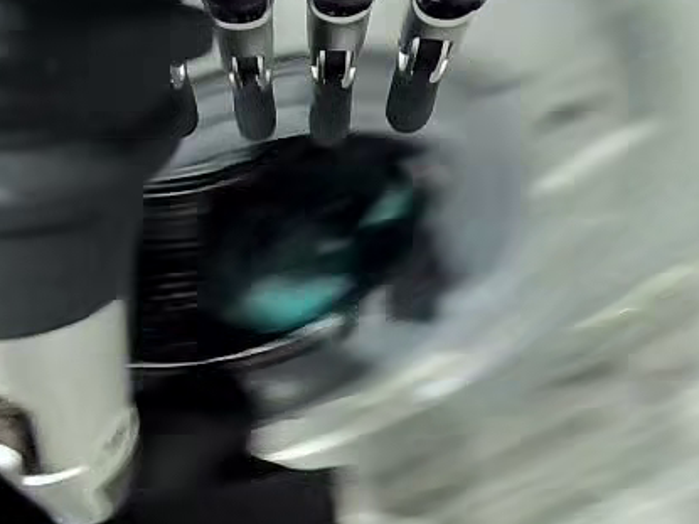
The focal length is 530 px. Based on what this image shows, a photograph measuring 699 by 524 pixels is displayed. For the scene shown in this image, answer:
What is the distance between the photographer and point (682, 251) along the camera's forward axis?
1.307 feet

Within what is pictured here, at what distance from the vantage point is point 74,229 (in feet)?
0.198

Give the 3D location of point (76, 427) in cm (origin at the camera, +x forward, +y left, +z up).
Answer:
(8.2, 4.5, -2.7)

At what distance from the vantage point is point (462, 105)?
0.244m

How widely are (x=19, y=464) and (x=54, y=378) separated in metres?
0.023

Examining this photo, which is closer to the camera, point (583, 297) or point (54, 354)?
point (54, 354)

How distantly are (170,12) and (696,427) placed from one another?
25.41 inches

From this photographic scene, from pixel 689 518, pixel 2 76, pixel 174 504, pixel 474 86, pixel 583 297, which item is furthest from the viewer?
pixel 689 518

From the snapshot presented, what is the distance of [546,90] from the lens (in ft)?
0.828

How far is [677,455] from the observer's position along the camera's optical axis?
1.855 feet

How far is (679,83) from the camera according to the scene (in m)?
0.278

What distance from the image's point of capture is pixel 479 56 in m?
0.225

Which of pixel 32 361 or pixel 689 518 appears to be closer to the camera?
pixel 32 361

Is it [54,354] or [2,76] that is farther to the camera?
[54,354]

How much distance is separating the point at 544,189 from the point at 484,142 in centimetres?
5.9

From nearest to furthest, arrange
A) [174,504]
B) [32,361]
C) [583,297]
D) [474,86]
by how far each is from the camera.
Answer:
1. [32,361]
2. [174,504]
3. [474,86]
4. [583,297]

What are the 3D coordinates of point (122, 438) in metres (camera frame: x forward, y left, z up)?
(0.095, 0.043, -0.033)

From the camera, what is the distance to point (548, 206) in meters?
0.316

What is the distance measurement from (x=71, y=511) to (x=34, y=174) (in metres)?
0.074

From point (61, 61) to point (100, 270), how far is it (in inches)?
1.17

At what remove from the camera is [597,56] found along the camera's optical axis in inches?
9.74

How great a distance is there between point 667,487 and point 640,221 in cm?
34.9

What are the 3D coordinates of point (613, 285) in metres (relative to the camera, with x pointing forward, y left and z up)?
(0.398, -0.181, -0.017)
